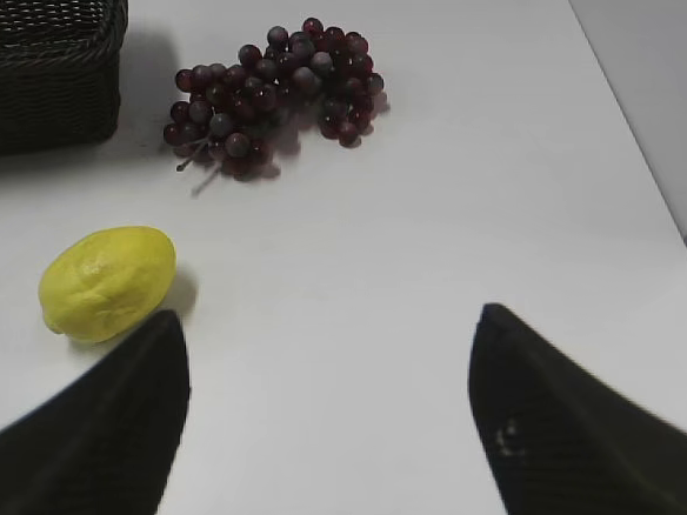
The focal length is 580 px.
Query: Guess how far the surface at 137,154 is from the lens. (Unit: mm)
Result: 484 mm.
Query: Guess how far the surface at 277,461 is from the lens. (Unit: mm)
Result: 339 mm.
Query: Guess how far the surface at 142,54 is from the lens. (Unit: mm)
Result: 560 mm.
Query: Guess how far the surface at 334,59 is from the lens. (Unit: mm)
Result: 492 mm.
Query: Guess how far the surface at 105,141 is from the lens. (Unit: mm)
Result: 490 mm.
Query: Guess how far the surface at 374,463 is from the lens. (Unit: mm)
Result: 339 mm.
